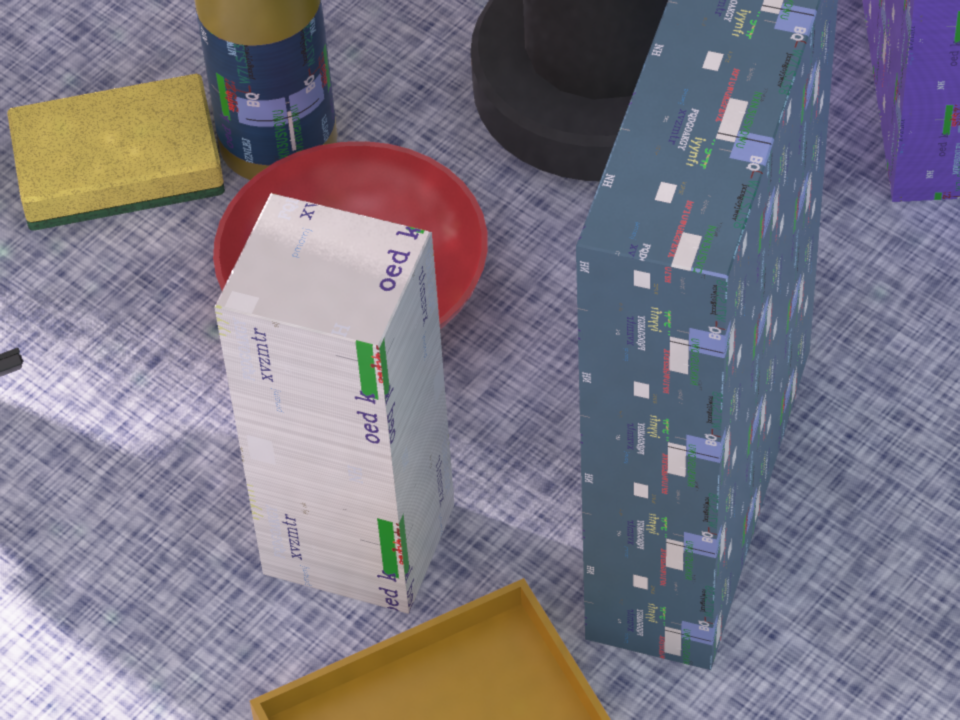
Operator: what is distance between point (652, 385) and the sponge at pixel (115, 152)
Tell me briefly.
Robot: ~0.43 metres
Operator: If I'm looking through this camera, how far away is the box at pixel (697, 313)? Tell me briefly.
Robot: Around 1.14 metres.
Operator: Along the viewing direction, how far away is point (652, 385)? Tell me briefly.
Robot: About 1.19 metres from the camera.
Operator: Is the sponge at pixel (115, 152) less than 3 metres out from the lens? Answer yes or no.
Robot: Yes
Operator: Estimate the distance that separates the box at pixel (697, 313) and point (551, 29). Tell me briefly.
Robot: Close to 0.38 metres.
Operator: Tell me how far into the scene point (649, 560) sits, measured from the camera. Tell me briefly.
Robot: Its depth is about 1.29 metres.
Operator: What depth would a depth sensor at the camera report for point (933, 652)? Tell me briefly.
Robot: Estimated at 1.35 metres.
